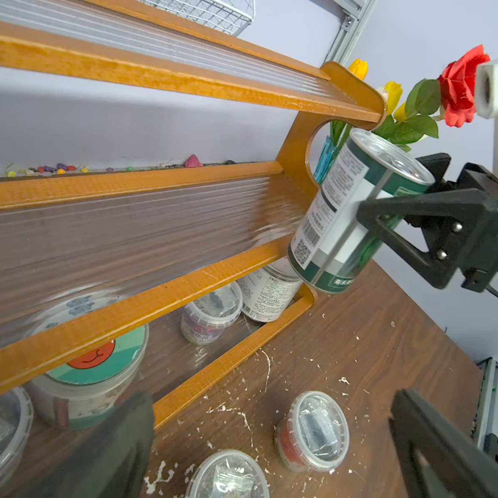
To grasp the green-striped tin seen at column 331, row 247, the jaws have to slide right.
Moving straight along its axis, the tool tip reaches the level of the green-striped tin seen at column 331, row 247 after fifteen centimetres.
